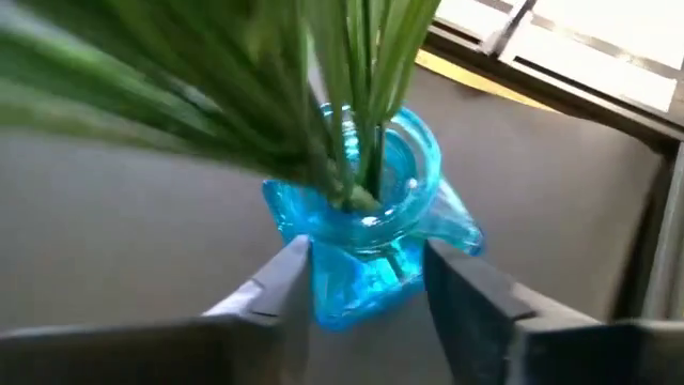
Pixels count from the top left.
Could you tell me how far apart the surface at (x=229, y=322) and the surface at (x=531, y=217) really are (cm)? Approximately 24.1 cm.
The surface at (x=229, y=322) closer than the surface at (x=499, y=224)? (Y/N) Y
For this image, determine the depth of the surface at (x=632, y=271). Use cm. The camera is 21.5 cm from the surface at (x=632, y=271).
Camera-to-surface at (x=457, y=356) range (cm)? Its depth is about 8.2 cm.
